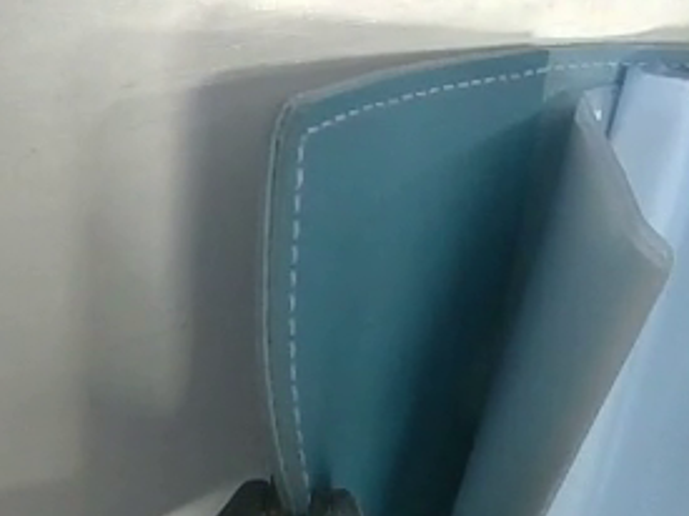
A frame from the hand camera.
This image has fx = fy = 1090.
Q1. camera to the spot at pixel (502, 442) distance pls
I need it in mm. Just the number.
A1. 156

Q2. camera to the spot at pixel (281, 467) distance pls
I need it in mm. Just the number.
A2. 137

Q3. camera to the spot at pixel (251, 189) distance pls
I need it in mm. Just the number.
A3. 139

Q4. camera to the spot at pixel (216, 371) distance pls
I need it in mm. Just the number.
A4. 147

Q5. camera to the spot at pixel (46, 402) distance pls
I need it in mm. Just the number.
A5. 133

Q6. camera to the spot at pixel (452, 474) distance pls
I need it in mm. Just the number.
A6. 168

